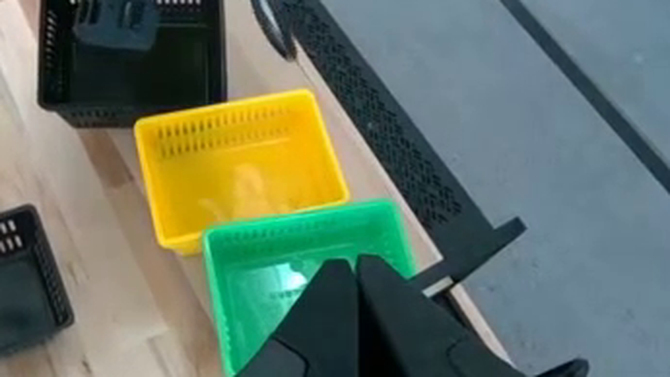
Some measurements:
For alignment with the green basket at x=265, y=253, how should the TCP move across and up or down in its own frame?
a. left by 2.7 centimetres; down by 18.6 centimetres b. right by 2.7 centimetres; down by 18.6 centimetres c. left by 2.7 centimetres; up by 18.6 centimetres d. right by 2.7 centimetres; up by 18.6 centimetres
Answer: a
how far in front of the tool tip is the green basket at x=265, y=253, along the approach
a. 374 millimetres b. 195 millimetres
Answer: a
